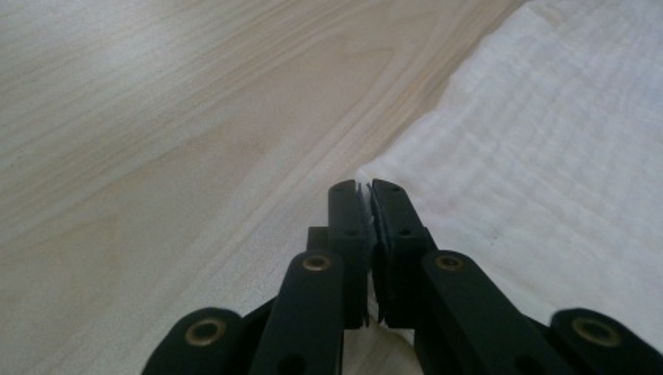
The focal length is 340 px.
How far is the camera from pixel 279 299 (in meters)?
0.06

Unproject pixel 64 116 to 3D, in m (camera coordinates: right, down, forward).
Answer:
(-0.097, -0.026, 0.122)

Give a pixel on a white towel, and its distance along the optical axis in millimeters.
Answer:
(548, 171), 137 millimeters

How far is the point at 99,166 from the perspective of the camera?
115 millimetres

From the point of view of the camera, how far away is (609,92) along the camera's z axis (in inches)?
6.50

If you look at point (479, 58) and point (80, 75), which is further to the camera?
point (479, 58)

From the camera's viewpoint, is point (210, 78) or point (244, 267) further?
point (210, 78)

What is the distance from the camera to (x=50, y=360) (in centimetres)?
8.9

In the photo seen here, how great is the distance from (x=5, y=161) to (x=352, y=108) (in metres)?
0.12

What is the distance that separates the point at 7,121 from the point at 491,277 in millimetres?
168

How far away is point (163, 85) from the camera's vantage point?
13.4 cm

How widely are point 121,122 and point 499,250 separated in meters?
0.14

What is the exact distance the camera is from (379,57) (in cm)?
15.7

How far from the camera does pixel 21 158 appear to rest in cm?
11.3

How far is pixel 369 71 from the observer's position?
15.2cm

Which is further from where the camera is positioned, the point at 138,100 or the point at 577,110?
the point at 577,110

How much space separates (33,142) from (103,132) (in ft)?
0.07

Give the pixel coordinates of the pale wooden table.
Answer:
(171, 133)

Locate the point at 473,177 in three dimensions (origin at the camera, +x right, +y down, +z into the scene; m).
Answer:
(0.047, -0.004, 0.113)
